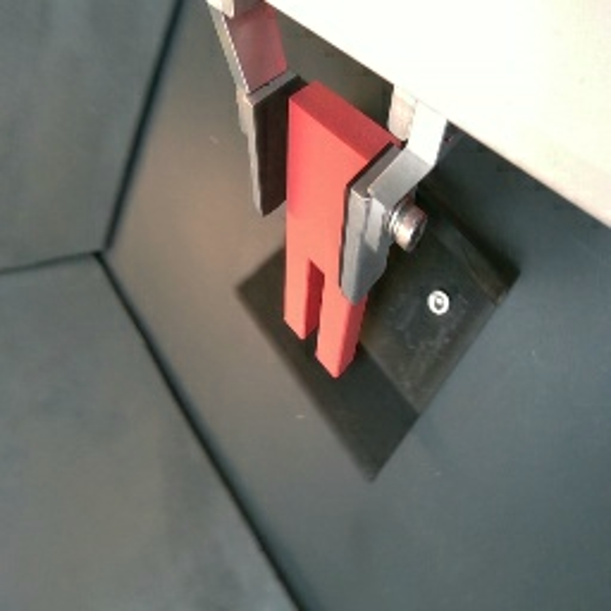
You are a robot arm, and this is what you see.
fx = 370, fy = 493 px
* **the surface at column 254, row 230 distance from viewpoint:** 273 mm
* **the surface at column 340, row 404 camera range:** 211 mm
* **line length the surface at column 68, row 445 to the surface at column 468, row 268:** 327 mm
